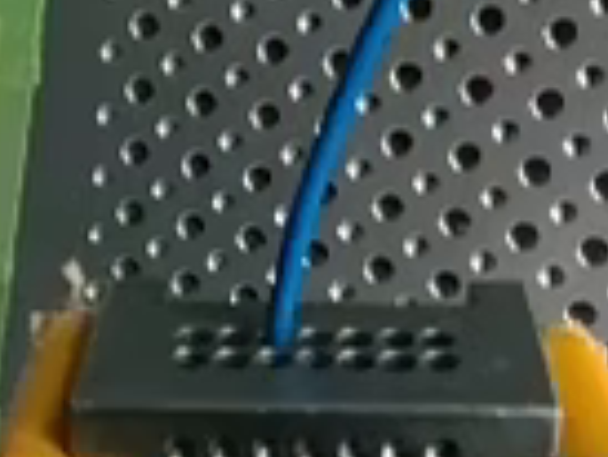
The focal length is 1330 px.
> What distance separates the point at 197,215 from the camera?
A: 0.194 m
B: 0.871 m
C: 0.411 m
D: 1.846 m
C
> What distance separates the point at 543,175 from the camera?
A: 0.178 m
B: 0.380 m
B
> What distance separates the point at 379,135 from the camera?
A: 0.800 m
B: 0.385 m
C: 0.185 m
B
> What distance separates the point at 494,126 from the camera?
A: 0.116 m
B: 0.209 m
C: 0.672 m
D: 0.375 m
D
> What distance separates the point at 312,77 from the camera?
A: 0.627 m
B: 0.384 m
B
